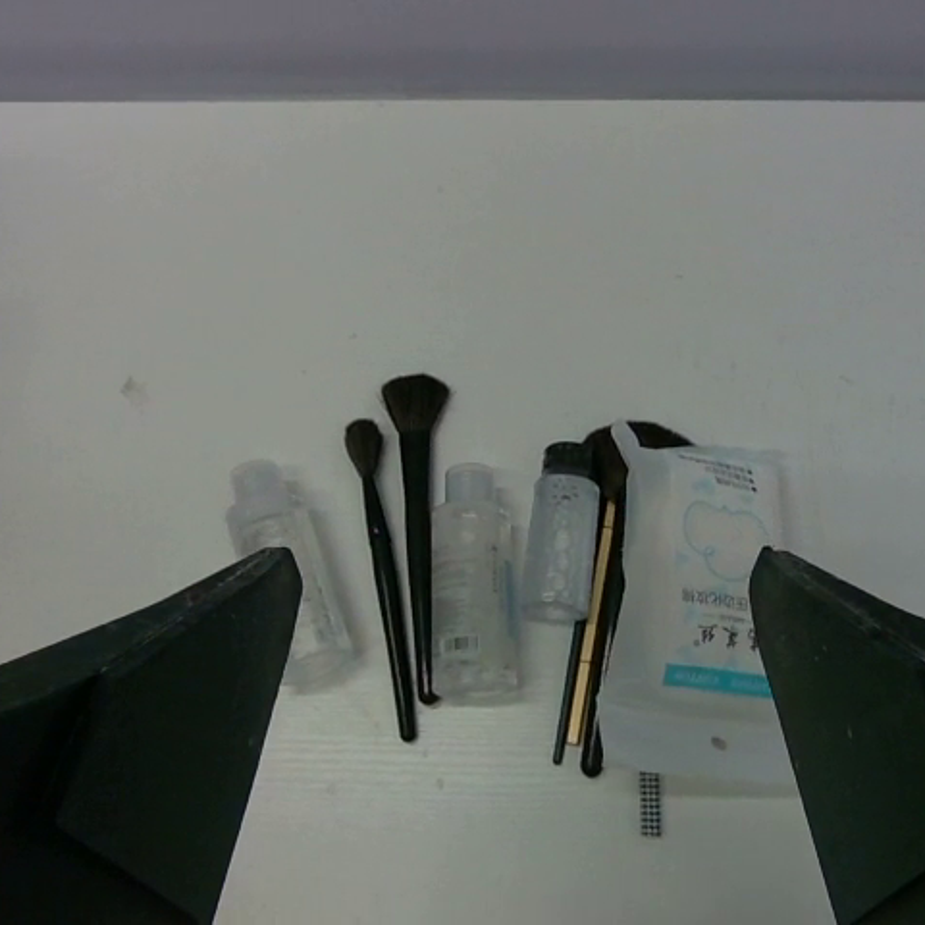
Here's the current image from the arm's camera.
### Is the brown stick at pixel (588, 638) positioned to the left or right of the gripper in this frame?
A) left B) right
B)

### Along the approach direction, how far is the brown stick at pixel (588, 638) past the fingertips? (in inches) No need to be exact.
4 inches

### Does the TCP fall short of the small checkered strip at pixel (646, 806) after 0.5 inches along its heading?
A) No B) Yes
B)

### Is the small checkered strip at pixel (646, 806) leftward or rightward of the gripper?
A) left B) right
B)

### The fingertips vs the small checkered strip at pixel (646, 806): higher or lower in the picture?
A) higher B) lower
A)

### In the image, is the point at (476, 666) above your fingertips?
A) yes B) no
B)

